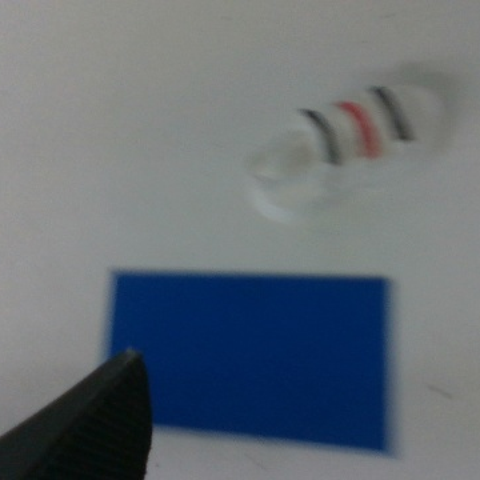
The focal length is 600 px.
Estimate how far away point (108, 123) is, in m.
0.468
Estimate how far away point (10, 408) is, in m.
0.435
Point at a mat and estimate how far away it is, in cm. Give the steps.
Pixel: (251, 359)
Opposite edges: (248, 436), (252, 275)
Size in pixels = sqrt((252 - 248)**2 + (436 - 275)**2) = 161 px
True size ~ 10.1 cm
Depth = focal length * true size / size in pixels = 600 * 10.1 / 161 = 37.6 cm
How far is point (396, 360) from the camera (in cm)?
35.5
